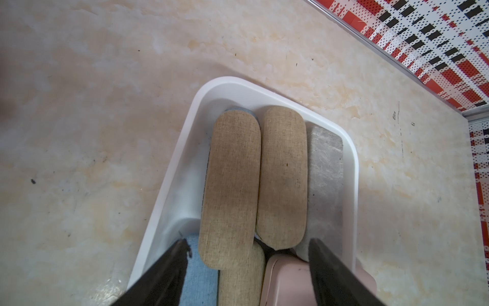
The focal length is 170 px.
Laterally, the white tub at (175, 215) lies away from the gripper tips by 9.0 cm to the left.
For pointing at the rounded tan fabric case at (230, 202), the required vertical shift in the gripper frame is down.
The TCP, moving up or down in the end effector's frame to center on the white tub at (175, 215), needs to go 7.9 cm down.
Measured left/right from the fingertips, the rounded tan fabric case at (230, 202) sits 1.7 cm to the left.
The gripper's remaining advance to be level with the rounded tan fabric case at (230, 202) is 7.4 cm.
